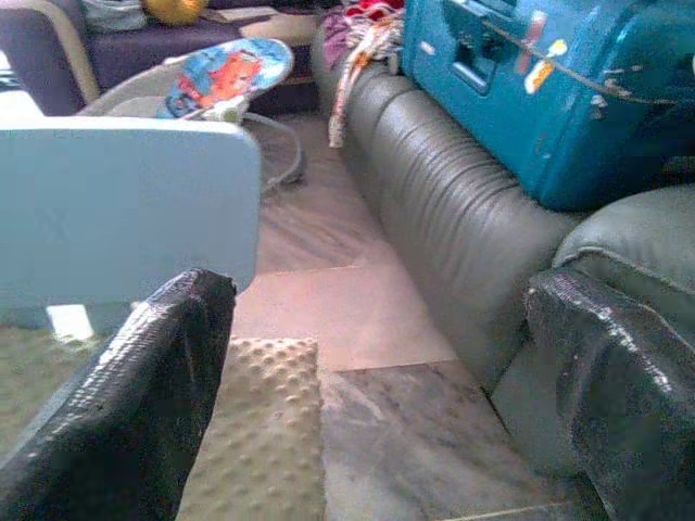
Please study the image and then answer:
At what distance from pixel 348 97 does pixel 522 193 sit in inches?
25.48

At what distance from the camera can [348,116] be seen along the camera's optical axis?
3.924ft

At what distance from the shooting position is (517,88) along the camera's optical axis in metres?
0.67

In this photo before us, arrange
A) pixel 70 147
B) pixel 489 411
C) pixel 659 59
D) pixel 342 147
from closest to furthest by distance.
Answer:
1. pixel 70 147
2. pixel 659 59
3. pixel 489 411
4. pixel 342 147

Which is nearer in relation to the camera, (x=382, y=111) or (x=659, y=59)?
(x=659, y=59)

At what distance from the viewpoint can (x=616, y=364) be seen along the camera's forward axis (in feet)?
0.23

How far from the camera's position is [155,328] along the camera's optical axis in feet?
0.23

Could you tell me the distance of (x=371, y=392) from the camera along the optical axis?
943mm

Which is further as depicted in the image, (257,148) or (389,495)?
(389,495)

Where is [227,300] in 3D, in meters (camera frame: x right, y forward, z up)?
(-0.026, 0.094, -0.011)

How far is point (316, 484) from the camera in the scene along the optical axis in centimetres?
42.3

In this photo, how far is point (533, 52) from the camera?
0.62 meters

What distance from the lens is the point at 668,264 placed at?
0.45m

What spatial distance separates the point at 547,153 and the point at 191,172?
0.47 metres

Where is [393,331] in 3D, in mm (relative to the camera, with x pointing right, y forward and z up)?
(102, 1059, -198)

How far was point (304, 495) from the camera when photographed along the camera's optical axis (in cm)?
40.9

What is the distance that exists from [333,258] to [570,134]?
75.8cm

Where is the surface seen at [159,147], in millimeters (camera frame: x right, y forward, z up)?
(-178, 415, 94)

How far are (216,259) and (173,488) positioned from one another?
430 mm

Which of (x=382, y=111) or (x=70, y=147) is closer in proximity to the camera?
(x=70, y=147)

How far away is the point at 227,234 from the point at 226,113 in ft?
2.75

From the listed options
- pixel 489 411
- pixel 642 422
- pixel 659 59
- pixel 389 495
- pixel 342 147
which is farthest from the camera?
pixel 342 147

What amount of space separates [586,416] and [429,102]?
938 millimetres
